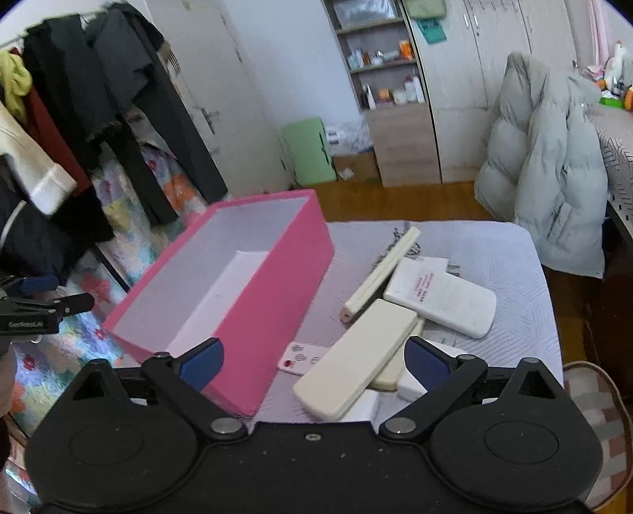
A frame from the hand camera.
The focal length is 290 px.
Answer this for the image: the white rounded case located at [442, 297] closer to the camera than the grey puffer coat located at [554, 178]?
yes
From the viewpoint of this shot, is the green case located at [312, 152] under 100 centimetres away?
no
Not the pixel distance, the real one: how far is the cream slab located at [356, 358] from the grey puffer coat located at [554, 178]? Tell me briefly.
About 70.7 centimetres apart.
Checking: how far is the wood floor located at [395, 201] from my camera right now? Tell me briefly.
It's about 191.3 centimetres away.
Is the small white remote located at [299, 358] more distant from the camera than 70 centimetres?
no
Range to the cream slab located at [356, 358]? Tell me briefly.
Its depth is about 26.3 centimetres.
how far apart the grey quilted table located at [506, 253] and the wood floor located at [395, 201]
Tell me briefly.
Estimated: 166.8 centimetres.
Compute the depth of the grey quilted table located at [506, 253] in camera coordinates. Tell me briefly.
Close to 34.0 centimetres.
